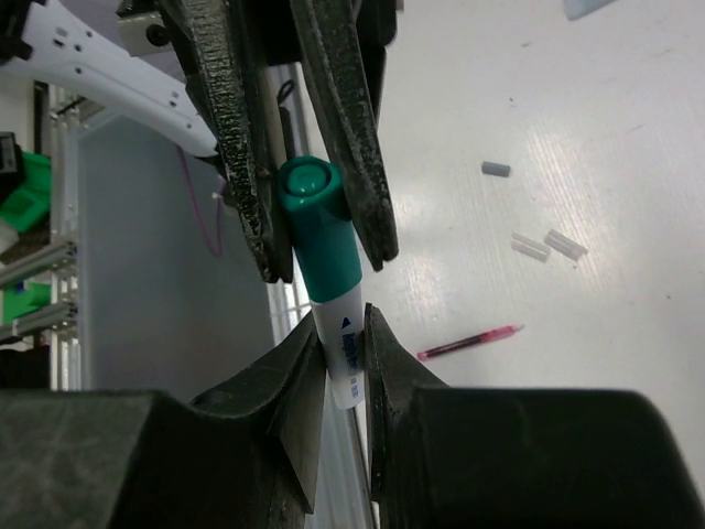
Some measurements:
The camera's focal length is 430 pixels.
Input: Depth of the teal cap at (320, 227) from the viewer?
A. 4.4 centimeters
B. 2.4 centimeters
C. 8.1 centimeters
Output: C. 8.1 centimeters
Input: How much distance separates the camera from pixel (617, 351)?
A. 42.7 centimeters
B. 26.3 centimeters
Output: A. 42.7 centimeters
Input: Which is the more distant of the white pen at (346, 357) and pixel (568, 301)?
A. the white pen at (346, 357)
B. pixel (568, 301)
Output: B. pixel (568, 301)
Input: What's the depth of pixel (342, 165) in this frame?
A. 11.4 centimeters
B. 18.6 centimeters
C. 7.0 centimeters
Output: C. 7.0 centimeters
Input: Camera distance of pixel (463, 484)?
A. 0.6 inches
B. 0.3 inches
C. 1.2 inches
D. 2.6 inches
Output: C. 1.2 inches
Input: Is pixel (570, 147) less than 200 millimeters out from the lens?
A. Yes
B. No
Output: B. No
